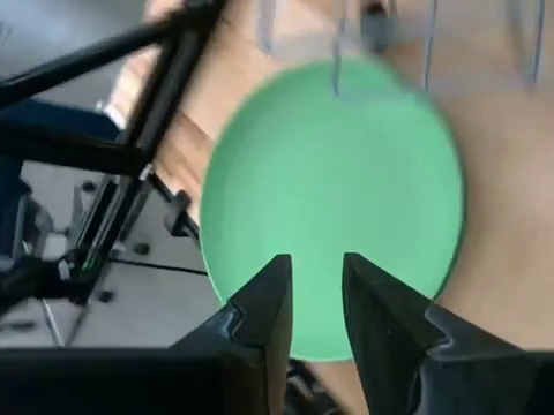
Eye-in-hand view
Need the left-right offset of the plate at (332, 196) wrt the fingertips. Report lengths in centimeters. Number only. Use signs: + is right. 3.8
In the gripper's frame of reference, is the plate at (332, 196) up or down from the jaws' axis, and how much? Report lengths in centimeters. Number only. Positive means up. -5.9
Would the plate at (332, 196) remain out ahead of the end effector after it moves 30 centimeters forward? no
